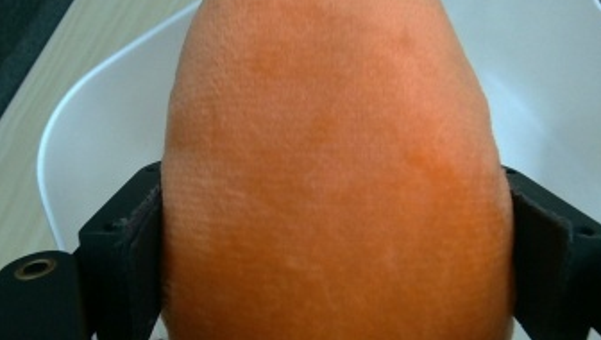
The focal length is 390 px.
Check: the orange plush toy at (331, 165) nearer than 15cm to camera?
Yep.
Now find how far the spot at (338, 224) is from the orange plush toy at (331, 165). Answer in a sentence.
Measured point to point, the orange plush toy at (331, 165) and the spot at (338, 224) are 1.0cm apart.
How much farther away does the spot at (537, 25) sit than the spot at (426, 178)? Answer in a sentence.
Subtracting the depth of the spot at (426, 178) from that of the spot at (537, 25) gives 15.7cm.
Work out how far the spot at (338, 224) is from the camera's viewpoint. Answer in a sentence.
The z-distance from the camera to the spot at (338, 224) is 6.5cm.
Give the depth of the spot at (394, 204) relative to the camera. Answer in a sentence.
The photo places the spot at (394, 204) at a depth of 6.5cm.
